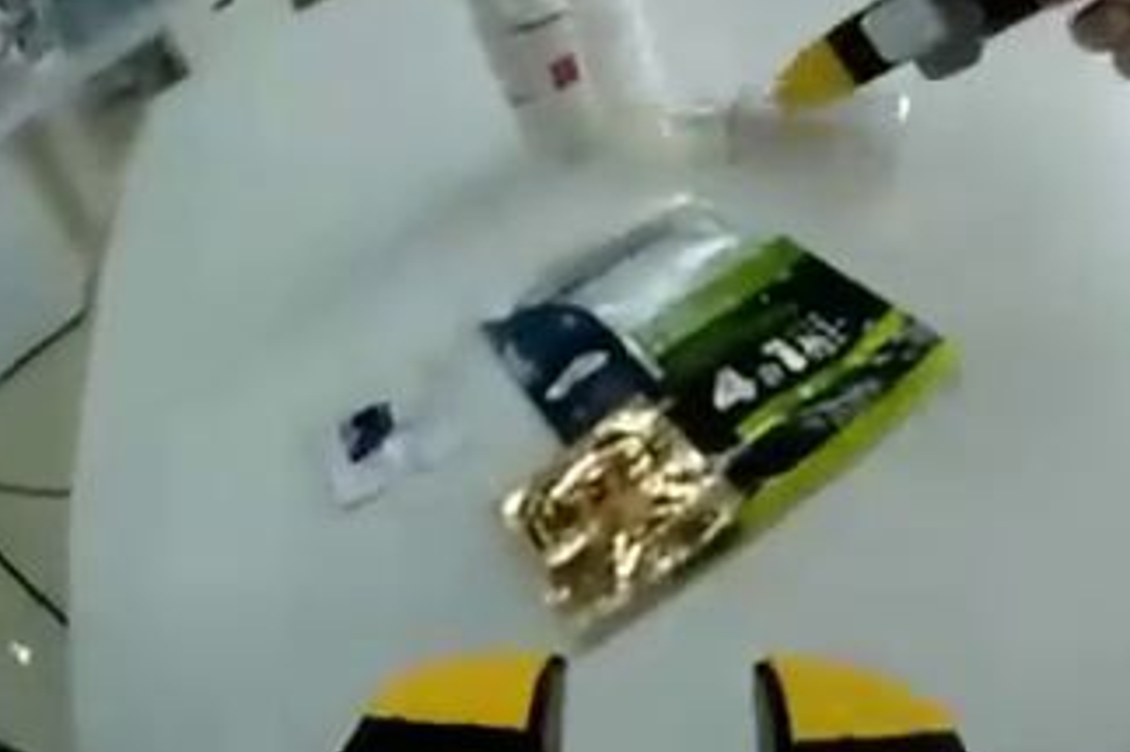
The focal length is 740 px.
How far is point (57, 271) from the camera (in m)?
1.92
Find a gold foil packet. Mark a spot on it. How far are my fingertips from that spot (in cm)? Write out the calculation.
Where the fingertips would meet: at (652, 604), depth ≈ 12.4 cm
Gold foil packet: at (617, 519), depth ≈ 21.4 cm
Ahead = object depth − fingertip depth = 21.4 − 12.4 = 9.0 cm
Right of the fingertips ≈ -1.2 cm
Down from the fingertips ≈ 0.9 cm
Straight-line distance = √(ahead² + right² + down²) = √(9.0² + (-1.2)² + 0.9²) = 9.1 cm
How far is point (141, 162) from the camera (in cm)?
63.1
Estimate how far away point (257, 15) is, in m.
1.92
